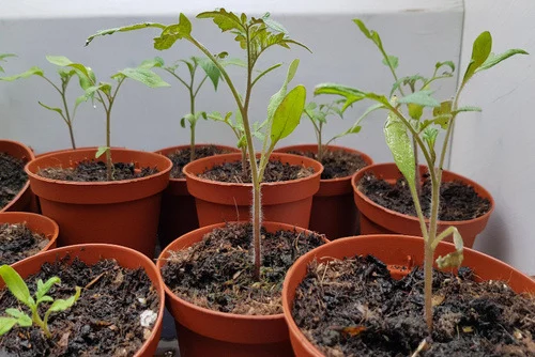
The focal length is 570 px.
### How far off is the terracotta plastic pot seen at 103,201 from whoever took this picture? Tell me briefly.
Estimated at 0.349 m.

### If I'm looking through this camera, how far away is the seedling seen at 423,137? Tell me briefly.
Close to 0.250 m.

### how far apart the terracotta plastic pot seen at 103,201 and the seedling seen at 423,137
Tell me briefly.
Roughly 0.199 m.

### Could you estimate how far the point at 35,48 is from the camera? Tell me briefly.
It's 0.465 m away.

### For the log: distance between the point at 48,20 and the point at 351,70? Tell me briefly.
Roughly 0.246 m.

